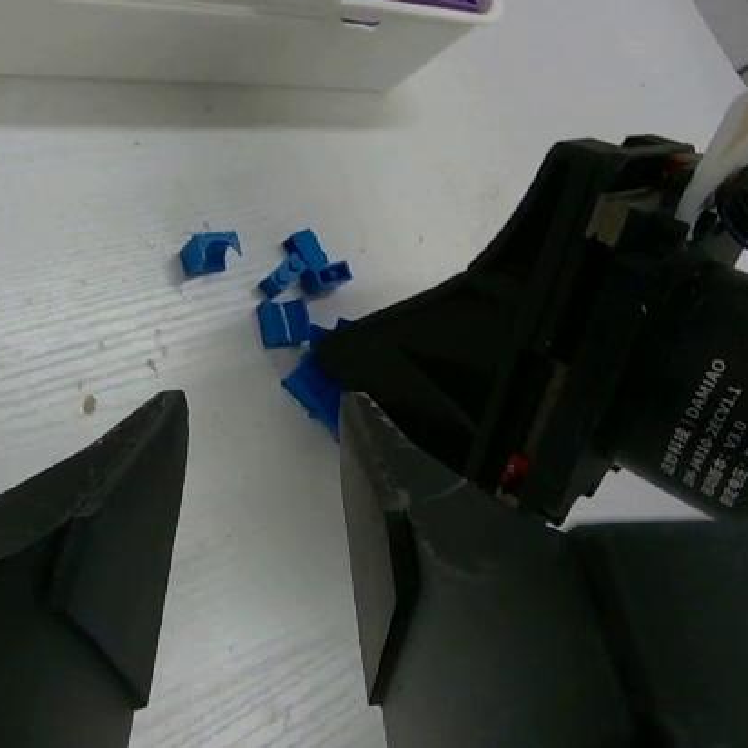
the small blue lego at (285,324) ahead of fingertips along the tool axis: 81 millimeters
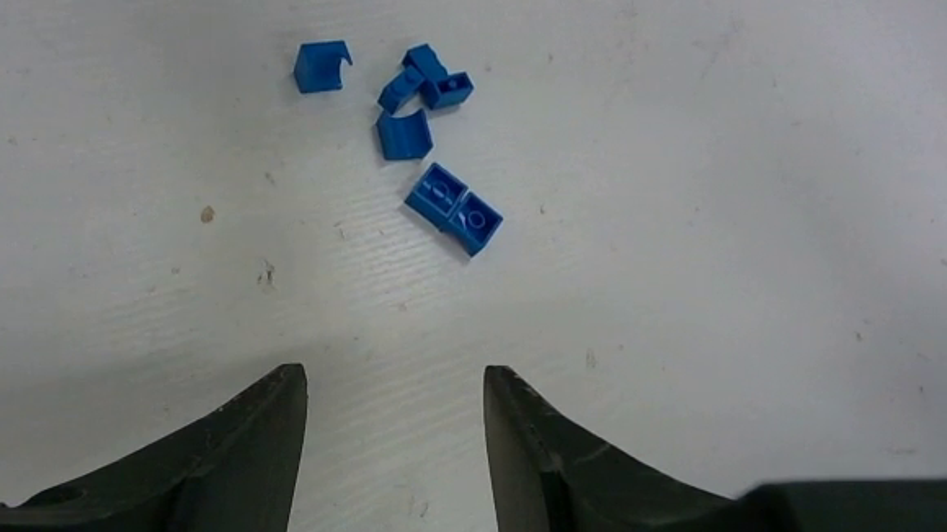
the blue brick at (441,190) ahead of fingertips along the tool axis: 94 millimeters
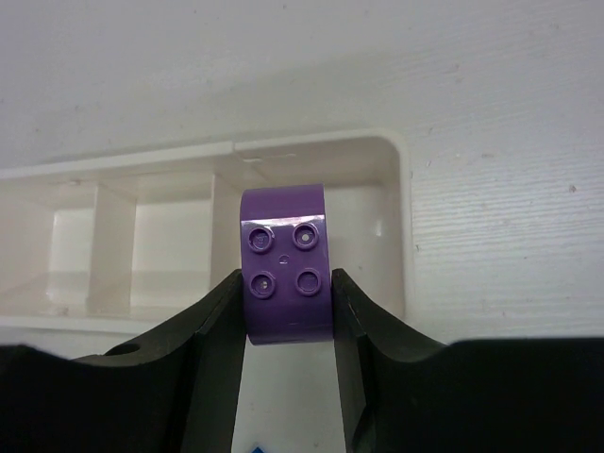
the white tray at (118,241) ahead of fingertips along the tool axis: 78 millimeters
